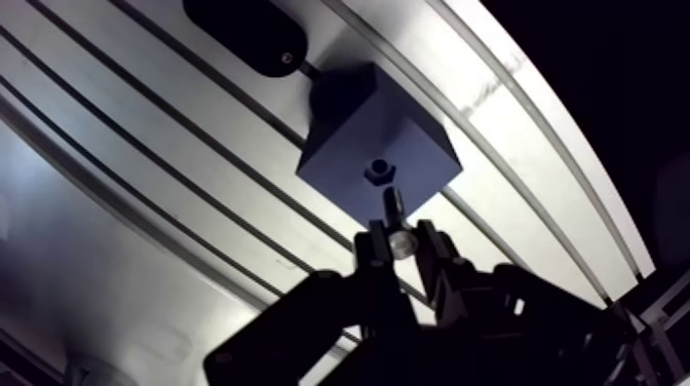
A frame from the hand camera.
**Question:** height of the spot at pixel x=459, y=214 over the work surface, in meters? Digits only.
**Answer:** 0.000

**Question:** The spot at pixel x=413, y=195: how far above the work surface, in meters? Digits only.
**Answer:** 0.070

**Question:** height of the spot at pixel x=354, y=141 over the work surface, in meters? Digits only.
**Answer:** 0.071

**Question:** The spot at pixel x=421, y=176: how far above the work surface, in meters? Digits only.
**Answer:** 0.070

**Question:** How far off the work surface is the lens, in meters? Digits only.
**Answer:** 0.285

